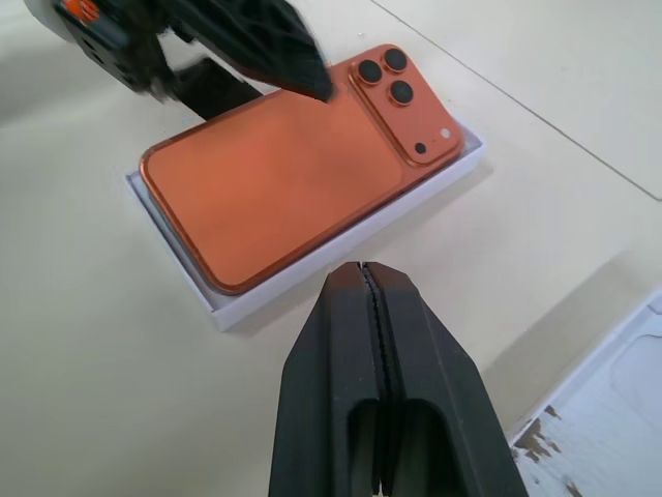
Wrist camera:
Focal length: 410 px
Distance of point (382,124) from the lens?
200 mm
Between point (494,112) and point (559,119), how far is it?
41 mm
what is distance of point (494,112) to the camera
249 mm
